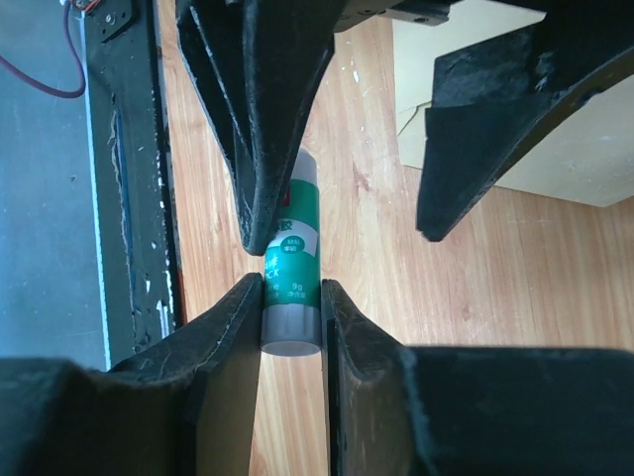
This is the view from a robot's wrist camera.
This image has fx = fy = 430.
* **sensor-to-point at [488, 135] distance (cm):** 15.2
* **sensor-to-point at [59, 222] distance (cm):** 54.4
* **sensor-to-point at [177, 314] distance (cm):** 41.7
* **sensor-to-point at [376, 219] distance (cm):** 29.2
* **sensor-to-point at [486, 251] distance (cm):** 25.2
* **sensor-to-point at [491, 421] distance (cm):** 3.1
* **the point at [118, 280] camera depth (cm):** 46.8
